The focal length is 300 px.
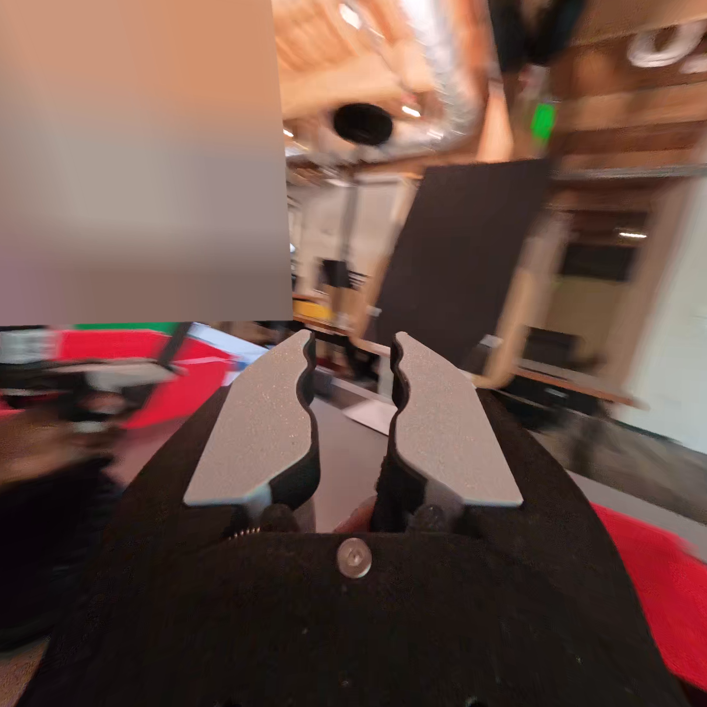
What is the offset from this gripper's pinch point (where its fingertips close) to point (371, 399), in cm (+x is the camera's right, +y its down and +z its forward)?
(4.8, 13.1, 64.5)

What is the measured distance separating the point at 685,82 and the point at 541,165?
4109mm

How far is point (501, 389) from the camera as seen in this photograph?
5.581ft

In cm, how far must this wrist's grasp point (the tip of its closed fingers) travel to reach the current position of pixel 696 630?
36.8

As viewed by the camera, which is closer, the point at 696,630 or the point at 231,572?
the point at 231,572

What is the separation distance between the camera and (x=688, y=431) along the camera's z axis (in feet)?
11.14

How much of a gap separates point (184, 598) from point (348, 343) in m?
2.18

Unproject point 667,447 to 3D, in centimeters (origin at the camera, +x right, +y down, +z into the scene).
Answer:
(345.6, 104.0, 326.6)

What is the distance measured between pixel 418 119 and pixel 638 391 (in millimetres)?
4228

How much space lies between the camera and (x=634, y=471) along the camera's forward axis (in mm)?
2452

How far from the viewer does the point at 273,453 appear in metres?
0.07

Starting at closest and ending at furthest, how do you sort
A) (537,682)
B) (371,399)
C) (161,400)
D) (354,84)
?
(537,682)
(161,400)
(371,399)
(354,84)

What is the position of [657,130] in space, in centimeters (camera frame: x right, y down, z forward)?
(349.6, -256.5, 341.2)

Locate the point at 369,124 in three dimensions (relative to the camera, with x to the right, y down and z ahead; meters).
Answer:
(0.088, -1.256, 1.628)

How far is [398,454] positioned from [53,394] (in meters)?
0.32

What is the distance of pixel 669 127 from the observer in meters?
3.34

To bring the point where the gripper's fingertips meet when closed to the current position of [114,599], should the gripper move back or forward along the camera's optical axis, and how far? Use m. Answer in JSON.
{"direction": "back", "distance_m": 0.097}

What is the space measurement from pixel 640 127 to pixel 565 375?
3822 millimetres

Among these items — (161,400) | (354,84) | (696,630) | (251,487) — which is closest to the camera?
(251,487)

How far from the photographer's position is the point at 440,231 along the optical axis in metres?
0.64

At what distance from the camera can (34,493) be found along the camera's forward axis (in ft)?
0.92

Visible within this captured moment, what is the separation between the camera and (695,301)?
3309 millimetres

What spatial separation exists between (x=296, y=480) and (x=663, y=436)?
5213mm

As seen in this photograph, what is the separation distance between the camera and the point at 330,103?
3460 millimetres

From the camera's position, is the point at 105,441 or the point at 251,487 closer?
the point at 251,487

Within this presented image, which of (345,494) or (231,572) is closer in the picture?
(231,572)

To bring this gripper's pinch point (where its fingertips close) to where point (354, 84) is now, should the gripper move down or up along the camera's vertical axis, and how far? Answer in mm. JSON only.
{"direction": "up", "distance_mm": 2901}
